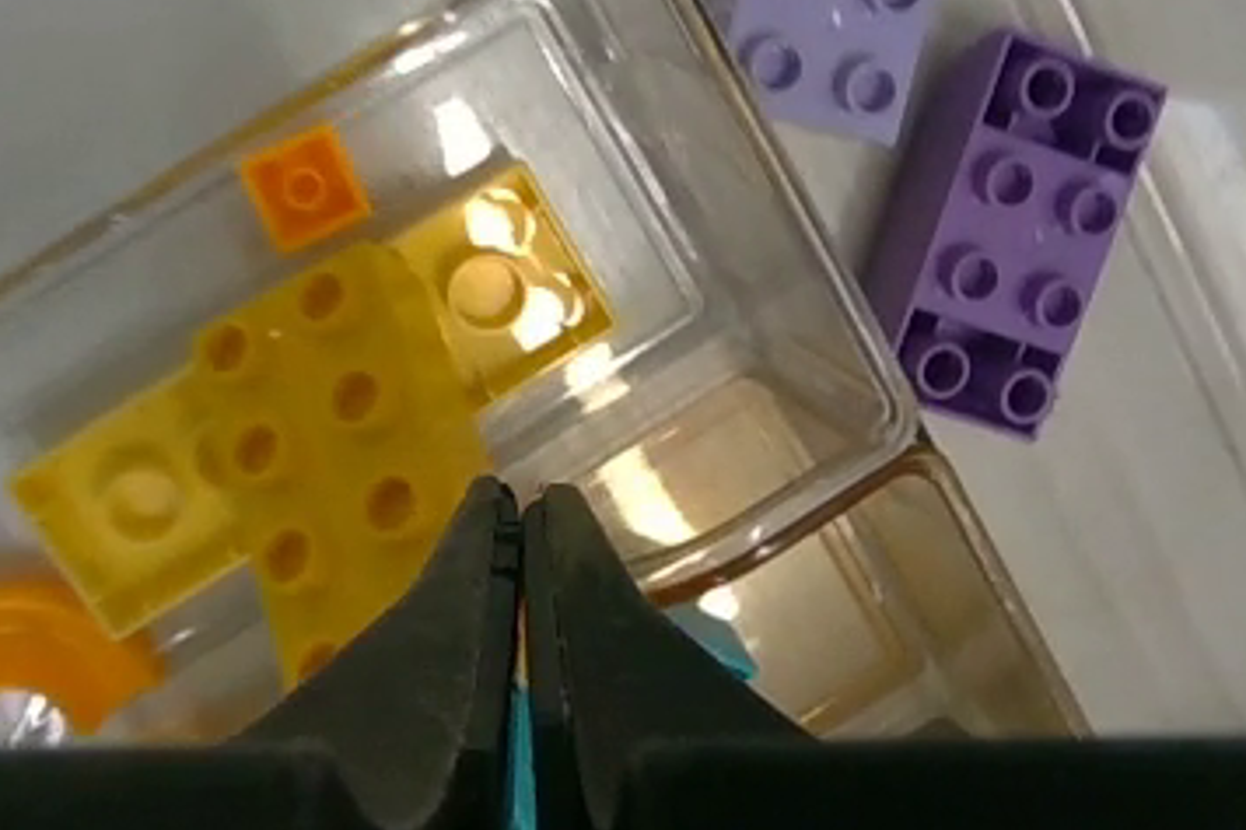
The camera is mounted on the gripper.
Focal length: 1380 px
To pick up the purple block located at [1016, 180], how wide is it across?
Answer:
Approx. 3.6 centimetres
longest dimension the purple block located at [1016, 180]
Answer:
Approx. 6.0 centimetres
